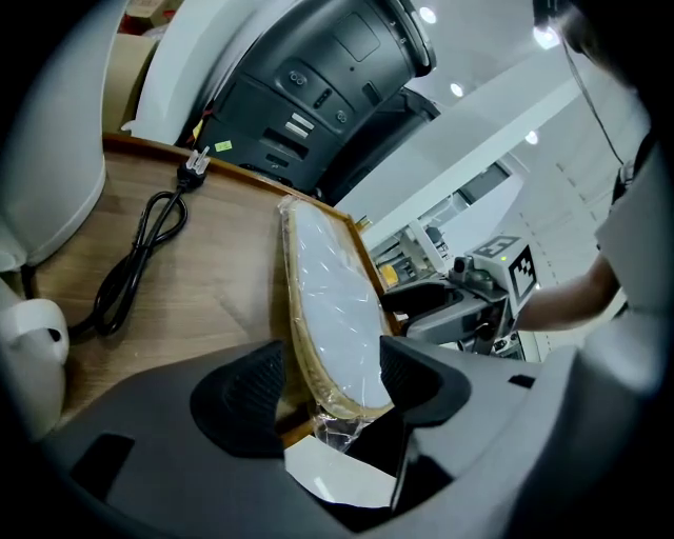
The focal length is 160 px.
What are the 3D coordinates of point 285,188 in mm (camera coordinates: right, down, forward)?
(-78, -120, 232)

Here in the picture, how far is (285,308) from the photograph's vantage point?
0.509 ft

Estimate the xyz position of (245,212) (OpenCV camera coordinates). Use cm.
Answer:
(-10.8, -6.4, 17.3)

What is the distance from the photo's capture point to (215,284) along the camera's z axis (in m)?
0.117

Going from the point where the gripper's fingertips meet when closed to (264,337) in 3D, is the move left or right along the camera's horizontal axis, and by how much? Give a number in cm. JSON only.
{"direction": "left", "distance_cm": 7.0}

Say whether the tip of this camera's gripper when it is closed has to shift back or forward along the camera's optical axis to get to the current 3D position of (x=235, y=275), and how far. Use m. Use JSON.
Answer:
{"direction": "forward", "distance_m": 0.025}

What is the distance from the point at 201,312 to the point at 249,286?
4.8 cm

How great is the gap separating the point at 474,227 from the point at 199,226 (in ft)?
20.112

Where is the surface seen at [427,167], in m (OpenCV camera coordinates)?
(0.359, -0.378, 0.513)

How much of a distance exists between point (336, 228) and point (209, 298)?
0.815 feet

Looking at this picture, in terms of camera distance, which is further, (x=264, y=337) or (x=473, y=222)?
(x=473, y=222)

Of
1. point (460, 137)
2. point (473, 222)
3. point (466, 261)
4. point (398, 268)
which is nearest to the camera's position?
point (466, 261)

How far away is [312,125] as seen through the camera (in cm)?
49.6

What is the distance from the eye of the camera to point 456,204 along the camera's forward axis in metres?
4.572

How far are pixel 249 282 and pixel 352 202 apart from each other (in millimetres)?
695

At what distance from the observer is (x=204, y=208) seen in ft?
0.446

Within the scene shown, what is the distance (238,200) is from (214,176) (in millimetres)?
48

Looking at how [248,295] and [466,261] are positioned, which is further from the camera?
[466,261]

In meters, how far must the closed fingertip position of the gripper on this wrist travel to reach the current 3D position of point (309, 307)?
0.047

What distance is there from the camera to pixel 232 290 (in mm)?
126

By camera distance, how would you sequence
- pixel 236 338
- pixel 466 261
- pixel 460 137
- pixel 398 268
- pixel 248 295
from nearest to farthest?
pixel 236 338 → pixel 248 295 → pixel 466 261 → pixel 460 137 → pixel 398 268

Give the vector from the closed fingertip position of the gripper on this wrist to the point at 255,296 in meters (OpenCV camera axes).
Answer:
(-0.083, -0.023, 0.030)

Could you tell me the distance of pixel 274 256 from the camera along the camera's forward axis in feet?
0.576

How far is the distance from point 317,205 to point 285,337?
22.8 centimetres

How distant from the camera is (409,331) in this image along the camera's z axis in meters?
0.125

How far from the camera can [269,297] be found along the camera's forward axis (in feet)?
0.487

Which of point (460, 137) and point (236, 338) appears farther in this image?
point (460, 137)
